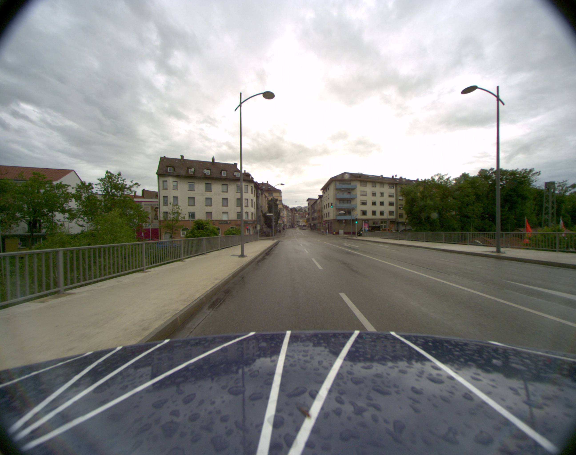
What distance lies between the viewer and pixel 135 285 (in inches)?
227

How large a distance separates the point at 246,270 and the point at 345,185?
56.6 m

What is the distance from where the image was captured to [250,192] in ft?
155

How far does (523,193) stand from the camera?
2036 inches

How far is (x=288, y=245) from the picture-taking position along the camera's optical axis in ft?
71.5

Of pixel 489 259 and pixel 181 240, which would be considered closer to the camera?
pixel 489 259

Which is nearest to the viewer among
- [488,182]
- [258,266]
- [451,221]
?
[258,266]

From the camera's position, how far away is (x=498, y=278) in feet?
25.2

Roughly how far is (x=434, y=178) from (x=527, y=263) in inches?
1820

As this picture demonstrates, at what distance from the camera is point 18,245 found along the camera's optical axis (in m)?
32.9

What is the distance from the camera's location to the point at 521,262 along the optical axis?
401 inches

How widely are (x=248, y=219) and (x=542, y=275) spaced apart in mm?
43803

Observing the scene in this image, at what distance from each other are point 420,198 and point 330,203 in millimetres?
25766

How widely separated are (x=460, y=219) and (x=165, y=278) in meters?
60.8

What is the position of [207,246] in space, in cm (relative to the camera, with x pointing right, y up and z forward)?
(-484, -102, 1201)

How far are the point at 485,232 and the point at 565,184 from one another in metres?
42.8

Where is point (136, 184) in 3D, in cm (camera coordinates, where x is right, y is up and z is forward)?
(-2295, 688, 3043)

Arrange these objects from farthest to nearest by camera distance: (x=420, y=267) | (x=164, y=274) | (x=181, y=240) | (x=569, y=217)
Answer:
(x=569, y=217), (x=181, y=240), (x=420, y=267), (x=164, y=274)

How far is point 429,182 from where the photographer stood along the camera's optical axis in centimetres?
4361

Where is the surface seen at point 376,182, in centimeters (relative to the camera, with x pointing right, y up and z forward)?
(2653, 1436, 6147)

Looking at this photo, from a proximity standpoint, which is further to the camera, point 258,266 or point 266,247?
point 266,247

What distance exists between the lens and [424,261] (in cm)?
1239

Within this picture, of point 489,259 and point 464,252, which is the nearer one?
point 489,259
